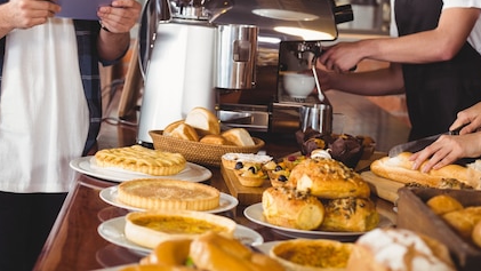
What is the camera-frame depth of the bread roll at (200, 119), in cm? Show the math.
Edge pixels: (187, 114), (220, 130)
Actual size across the line of sight ≈ 8.3 cm
Size in the image = sqrt((220 - 187)^2 + (130 - 114)^2) = 37 px
Focal length ≈ 880 px
Depth = focal length * actual size / size in the image = 880 * 8.3 / 37 = 197.4 cm
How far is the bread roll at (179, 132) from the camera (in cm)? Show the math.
Edge pixels: (163, 130), (199, 138)
Actual size across the line of sight ≈ 8.0 cm
Size in the image = sqrt((199 - 163)^2 + (138 - 130)^2) = 37 px
Depth = focal length * actual size / size in the image = 880 * 8.0 / 37 = 190.3 cm
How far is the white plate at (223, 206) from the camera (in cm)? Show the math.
Edge pixels: (99, 196), (236, 205)
Actual size across the line of sight ≈ 23.0 cm
Size in the image = sqrt((236 - 99)^2 + (205 - 196)^2) = 137 px
Depth = focal length * actual size / size in the image = 880 * 23.0 / 137 = 147.7 cm
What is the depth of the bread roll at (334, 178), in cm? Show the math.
Edge pixels: (288, 182), (370, 187)
Actual size across the line of sight ≈ 13.1 cm
Size in the image = sqrt((370 - 288)^2 + (187 - 182)^2) = 82 px
Depth = focal length * actual size / size in the image = 880 * 13.1 / 82 = 140.6 cm
